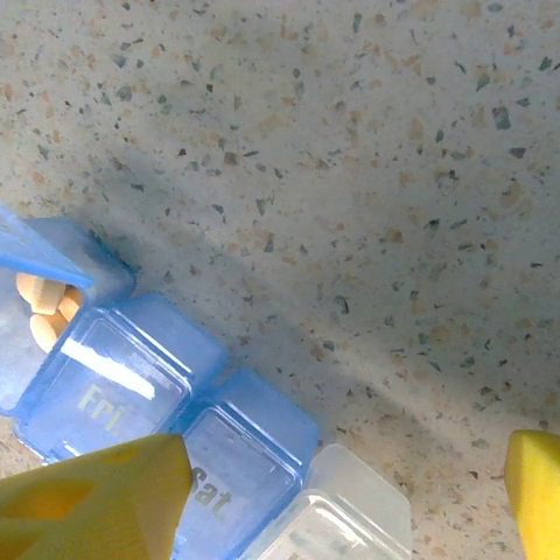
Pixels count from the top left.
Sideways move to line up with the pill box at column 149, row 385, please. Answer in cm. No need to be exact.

4 centimeters to the left, more or less.

